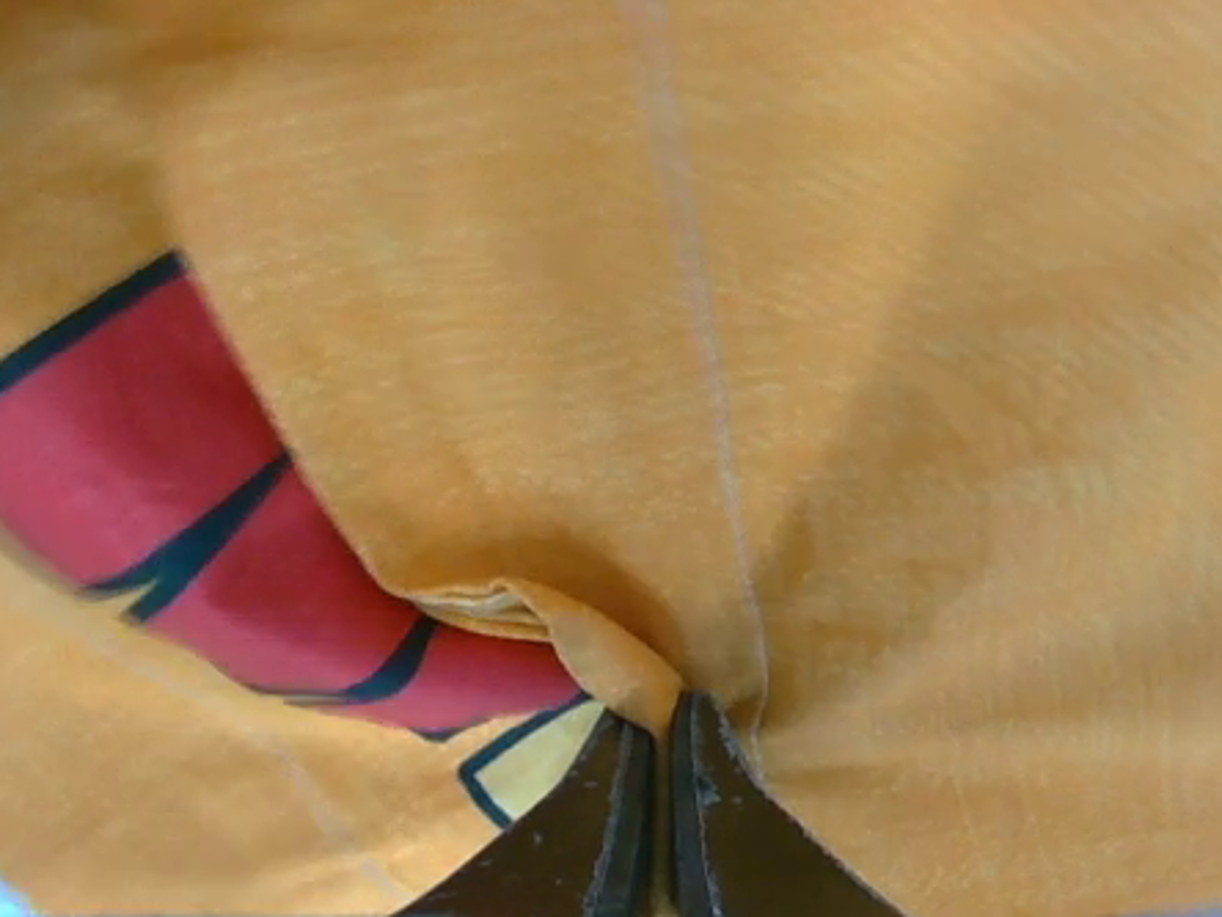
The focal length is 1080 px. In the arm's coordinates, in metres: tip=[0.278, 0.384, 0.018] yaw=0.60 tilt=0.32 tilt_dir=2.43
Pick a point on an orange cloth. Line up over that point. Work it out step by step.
Orange cloth: pixel (975, 331)
Going straight down, the gripper lands at: (663, 706)
Offset right in the image ≈ 0.033 m
Offset up in the image ≈ 0.057 m
Image right, in the arm's axes = (cos(yaw), sin(yaw)) = (cos(0.60), sin(0.60)) = (0.825, 0.565)
Image up, in the arm's axes = (-sin(yaw), cos(yaw)) = (-0.565, 0.825)
Move = offset right * image right + offset up * image up = 0.033 * (0.825, 0.565) + 0.057 * (-0.565, 0.825) = (-0.005, 0.066) m
Target = tip + move = (0.278, 0.384) + (-0.005, 0.066) = (0.273, 0.450) m
Length of the move = sqrt((-0.005)^2 + 0.066^2) = 0.066 m
Already lined up (within 0.02 m)? 0.066 >= 0.02, so no
